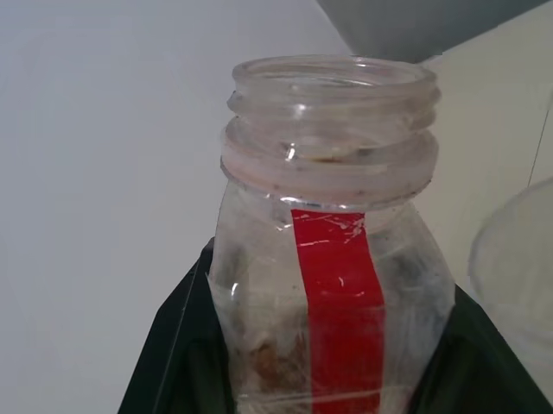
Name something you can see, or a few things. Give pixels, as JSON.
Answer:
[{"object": "bottle", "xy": [333, 285]}]

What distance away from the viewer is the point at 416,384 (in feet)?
0.214

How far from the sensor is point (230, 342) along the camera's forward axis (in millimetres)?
65

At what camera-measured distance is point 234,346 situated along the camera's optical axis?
6.5cm

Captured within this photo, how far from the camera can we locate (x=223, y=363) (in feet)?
0.205

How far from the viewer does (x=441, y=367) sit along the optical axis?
64mm

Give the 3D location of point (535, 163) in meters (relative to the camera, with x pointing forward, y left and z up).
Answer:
(0.322, -0.246, 0.044)

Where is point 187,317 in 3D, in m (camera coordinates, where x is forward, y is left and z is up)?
(0.062, 0.016, -0.020)

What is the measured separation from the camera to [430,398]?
65 mm

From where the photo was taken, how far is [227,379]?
6.4cm

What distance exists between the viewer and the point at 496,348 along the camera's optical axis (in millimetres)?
63
